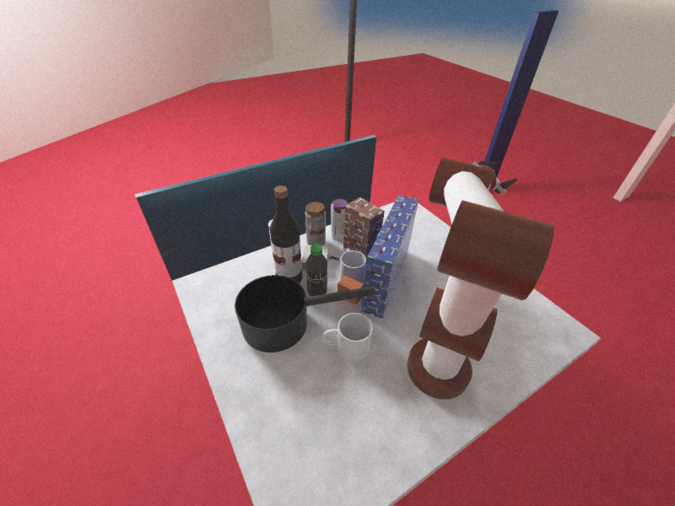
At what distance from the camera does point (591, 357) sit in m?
1.696

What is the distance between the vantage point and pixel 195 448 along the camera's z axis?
4.448 ft

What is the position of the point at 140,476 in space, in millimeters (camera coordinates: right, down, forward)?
(-722, 818, 1282)

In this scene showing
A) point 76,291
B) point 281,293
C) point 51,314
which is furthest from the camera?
point 76,291

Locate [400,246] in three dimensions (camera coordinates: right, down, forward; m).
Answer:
(0.152, -0.015, 0.847)

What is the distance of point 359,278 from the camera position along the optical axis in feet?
3.228

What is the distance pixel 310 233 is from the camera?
1.083 m

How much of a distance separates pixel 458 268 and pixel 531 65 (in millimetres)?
2358

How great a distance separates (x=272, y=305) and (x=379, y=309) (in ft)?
0.932

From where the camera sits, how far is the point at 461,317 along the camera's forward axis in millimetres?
586

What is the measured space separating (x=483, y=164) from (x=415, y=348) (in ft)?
1.692

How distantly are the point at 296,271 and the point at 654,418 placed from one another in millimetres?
1677

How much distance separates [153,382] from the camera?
1549 mm

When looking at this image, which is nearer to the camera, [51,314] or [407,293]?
[407,293]

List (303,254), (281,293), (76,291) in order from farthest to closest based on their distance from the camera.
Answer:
(76,291), (303,254), (281,293)

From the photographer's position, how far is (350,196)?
1.551m

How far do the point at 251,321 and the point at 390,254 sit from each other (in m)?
0.397

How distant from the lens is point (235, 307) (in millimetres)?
819

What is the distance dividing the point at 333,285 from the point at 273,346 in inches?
10.35

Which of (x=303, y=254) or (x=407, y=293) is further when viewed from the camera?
(x=303, y=254)

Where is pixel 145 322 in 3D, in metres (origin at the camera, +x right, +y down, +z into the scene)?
(-0.979, 0.355, 1.784)

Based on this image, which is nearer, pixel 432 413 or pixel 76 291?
pixel 432 413

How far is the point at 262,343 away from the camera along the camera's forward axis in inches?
32.08
